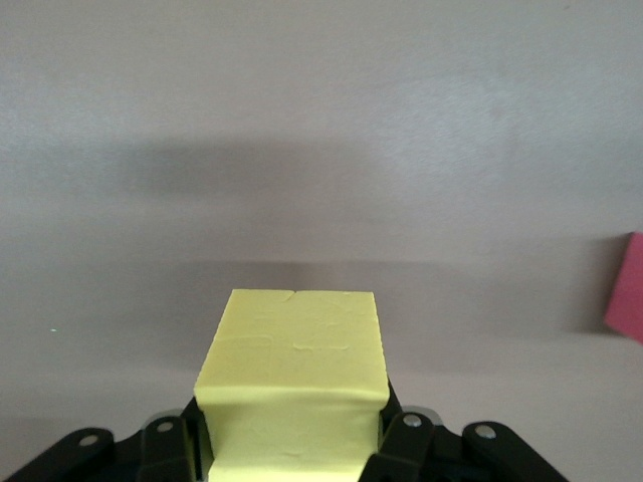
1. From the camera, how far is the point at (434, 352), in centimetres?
24.7 centimetres
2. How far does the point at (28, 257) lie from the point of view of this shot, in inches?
9.4 inches
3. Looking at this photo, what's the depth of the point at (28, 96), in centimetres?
21.7 centimetres
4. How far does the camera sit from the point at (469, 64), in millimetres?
209 millimetres
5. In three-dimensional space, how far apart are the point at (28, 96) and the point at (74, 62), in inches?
1.3 inches
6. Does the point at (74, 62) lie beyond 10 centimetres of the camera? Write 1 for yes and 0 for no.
1
